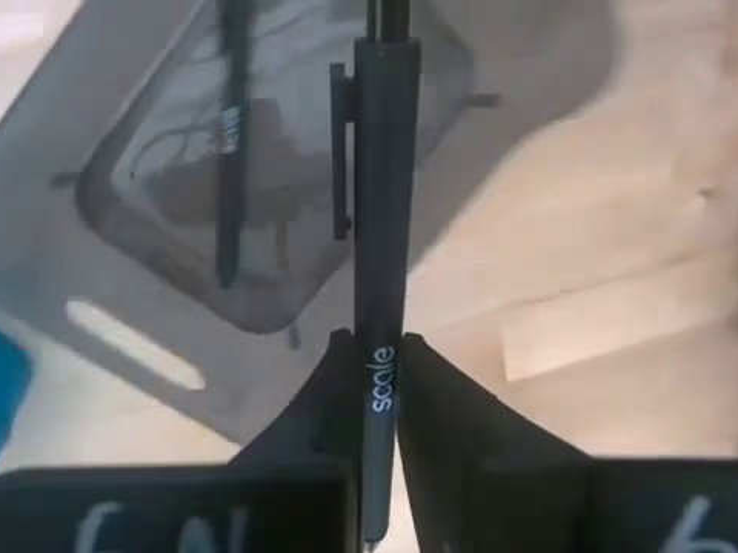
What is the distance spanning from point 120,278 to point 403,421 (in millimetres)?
188

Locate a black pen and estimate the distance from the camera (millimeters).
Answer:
(378, 185), 81 millimeters

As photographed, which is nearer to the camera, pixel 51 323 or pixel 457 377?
pixel 457 377

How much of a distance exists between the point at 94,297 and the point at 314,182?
0.118 meters

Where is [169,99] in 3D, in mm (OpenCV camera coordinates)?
(-87, -78, 210)

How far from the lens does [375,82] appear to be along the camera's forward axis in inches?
2.88

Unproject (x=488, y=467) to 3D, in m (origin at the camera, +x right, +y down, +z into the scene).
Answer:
(0.013, 0.022, 0.057)

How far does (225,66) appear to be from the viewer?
0.694 feet

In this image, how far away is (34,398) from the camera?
0.234 metres

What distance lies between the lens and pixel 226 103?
0.707 ft

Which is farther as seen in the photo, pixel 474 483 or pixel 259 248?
pixel 259 248

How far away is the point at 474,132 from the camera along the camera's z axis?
24.9 centimetres

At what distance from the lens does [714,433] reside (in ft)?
1.153

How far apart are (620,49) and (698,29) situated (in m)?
0.045

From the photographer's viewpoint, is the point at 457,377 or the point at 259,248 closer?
the point at 457,377

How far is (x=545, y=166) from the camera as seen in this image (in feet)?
0.869

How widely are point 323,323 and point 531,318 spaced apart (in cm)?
12.0

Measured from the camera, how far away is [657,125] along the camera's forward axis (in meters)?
0.274
